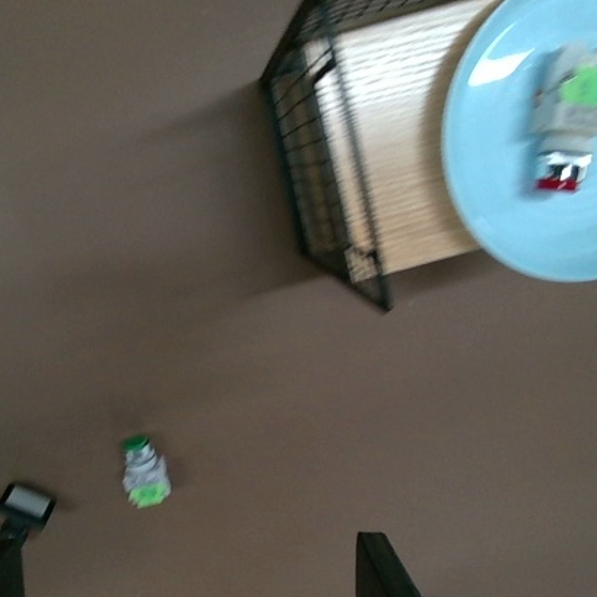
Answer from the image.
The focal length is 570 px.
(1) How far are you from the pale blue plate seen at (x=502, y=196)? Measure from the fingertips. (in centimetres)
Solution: Around 31.4 cm to the pale blue plate seen at (x=502, y=196).
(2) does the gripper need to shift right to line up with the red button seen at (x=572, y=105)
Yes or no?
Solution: yes
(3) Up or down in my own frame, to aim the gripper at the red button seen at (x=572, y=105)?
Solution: In the end effector's frame, pointing straight at the red button seen at (x=572, y=105) requires the gripper to move up.
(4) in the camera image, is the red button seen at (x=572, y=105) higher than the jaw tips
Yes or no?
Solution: Yes.
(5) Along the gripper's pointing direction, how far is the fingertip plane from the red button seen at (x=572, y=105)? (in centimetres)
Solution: It's 19.8 cm.
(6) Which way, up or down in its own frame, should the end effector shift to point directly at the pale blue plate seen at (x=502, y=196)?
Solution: For pointing at the pale blue plate seen at (x=502, y=196), the required vertical shift in the gripper's own frame is up.
